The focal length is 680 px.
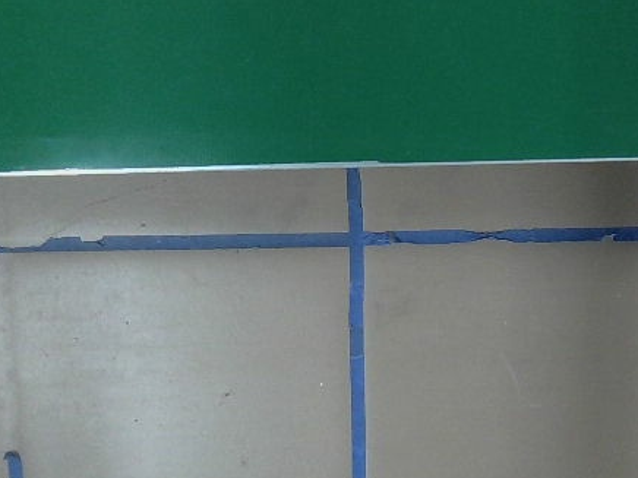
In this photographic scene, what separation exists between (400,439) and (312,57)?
0.274 m

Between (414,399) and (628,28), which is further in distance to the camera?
(414,399)

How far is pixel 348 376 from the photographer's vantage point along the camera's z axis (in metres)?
0.487

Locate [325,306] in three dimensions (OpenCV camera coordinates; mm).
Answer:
(5, 48, 484)

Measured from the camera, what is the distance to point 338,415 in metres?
0.489

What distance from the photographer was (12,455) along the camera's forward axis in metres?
0.503

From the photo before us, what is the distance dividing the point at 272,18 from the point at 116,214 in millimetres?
181

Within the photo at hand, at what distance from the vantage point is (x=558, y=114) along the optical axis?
0.391 metres

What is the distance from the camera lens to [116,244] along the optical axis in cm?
48.7

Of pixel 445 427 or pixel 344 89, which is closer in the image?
pixel 344 89

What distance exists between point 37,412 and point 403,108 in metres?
0.338

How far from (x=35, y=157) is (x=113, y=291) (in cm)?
12.0

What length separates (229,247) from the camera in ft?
1.588

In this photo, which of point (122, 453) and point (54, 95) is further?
point (122, 453)

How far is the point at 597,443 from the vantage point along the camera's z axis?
0.482m

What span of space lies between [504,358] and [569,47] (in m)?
0.217

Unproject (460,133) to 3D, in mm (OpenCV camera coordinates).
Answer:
(82, -61, 394)

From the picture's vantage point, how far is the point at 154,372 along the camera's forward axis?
1.617 feet

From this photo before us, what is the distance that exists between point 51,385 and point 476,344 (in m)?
0.306

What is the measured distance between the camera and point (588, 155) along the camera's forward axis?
1.285 ft

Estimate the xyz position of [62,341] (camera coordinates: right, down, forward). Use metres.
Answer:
(-0.182, 0.073, 0.494)
